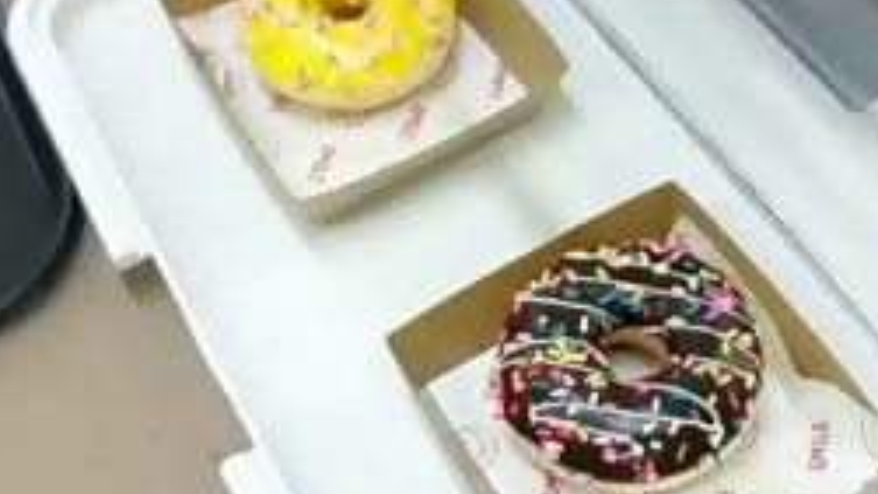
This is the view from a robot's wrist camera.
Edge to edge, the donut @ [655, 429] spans 9.3cm.
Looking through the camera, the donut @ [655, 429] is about 41.1cm away.
